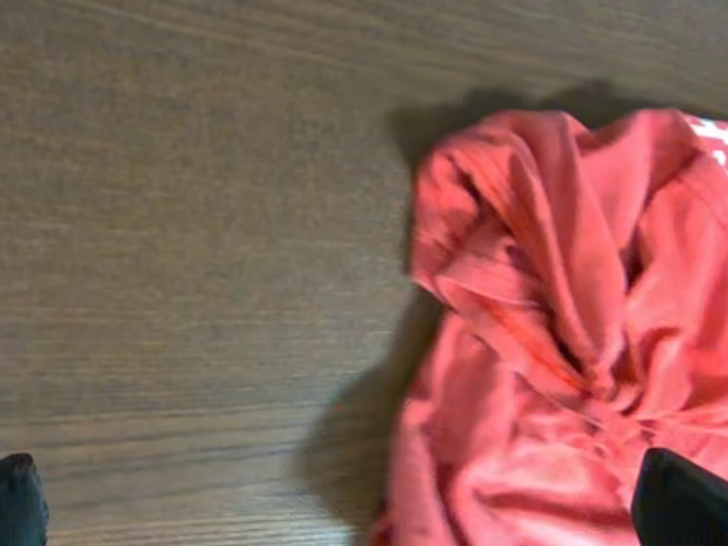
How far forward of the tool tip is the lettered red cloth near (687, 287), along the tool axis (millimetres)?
Approx. 178 mm
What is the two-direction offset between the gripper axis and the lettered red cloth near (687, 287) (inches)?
6.3 in to the right, then 2.3 in down
